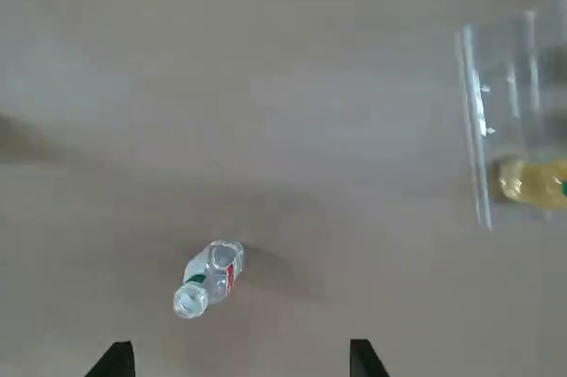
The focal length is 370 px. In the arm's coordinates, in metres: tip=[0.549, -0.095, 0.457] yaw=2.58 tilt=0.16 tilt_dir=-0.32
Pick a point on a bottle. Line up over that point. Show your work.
Bottle: pixel (212, 273)
Where the gripper would land: (303, 205)
Offset right in the picture: about -0.111 m
Offset up in the picture: about -0.071 m
Picture right, in the arm's axes = (cos(yaw), sin(yaw)) = (cos(2.58), sin(2.58)) = (-0.846, 0.533)
Picture up, in the arm's axes = (-sin(yaw), cos(yaw)) = (-0.533, -0.846)
Move = offset right * picture right + offset up * picture up = -0.111 * (-0.846, 0.533) + (-0.071) * (-0.533, -0.846) = (0.132, 0.001) m
Target = tip + move = (0.549, -0.095) + (0.132, 0.001) = (0.681, -0.094) m
Distance to move = sqrt(0.132^2 + 0.001^2) = 0.132 m
Lined up before moving (within 0.02 m)? 0.132 >= 0.02, so no
